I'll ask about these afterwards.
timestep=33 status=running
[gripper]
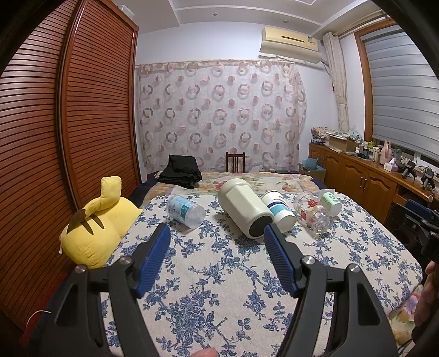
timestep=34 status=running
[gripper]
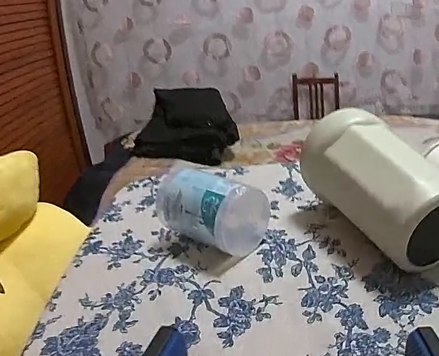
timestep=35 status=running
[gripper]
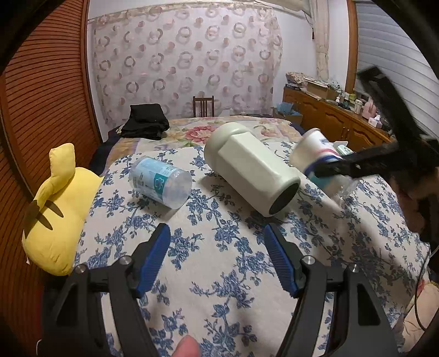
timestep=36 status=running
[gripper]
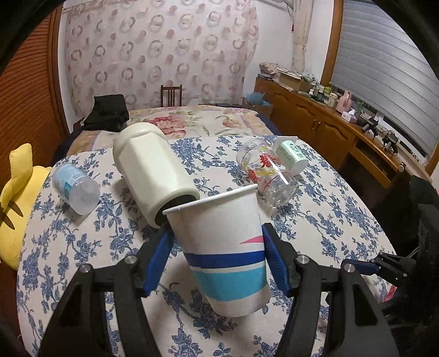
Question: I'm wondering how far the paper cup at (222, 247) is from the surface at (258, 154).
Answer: 7.4 inches

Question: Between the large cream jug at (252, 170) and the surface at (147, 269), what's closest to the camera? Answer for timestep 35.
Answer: the surface at (147, 269)

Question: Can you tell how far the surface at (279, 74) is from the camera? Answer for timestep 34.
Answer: 80.6 inches

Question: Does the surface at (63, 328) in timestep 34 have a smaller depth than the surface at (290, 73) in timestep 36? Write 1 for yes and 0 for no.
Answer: 1

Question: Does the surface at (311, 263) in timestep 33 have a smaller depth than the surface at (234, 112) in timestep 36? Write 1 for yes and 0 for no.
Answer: 1

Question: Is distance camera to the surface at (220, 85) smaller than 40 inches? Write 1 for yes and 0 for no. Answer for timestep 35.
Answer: 0

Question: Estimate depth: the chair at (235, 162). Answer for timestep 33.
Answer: 86.4 inches

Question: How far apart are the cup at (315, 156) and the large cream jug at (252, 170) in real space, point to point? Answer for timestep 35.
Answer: 3.5 inches

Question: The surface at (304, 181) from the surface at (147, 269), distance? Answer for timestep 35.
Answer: 11.4 inches

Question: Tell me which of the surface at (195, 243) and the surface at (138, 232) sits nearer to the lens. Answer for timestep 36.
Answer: the surface at (195, 243)

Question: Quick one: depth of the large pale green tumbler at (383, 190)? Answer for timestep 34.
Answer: 9.5 inches

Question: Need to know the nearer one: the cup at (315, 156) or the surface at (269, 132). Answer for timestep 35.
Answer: the cup at (315, 156)

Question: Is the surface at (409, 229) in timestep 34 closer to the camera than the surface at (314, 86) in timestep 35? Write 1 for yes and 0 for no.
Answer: 1

